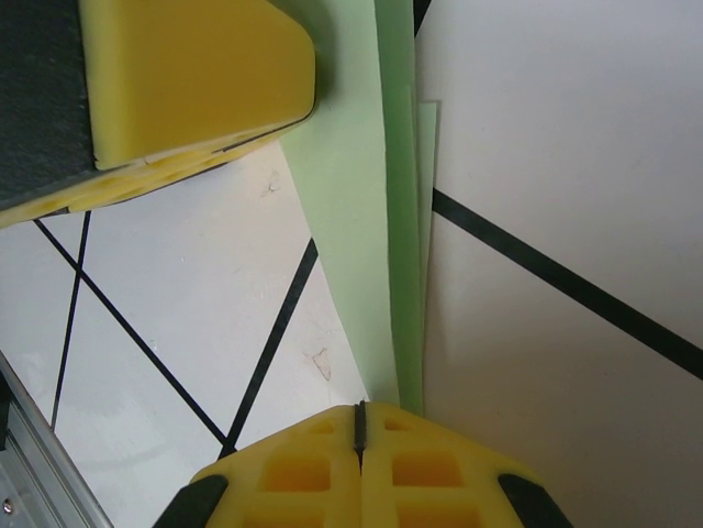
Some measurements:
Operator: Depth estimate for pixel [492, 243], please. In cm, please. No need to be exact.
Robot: 8
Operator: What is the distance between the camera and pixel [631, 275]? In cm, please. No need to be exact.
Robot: 7
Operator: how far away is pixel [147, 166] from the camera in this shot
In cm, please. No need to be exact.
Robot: 7
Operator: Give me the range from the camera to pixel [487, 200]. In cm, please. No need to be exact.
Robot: 8
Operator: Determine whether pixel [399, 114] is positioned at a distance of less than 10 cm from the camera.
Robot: yes
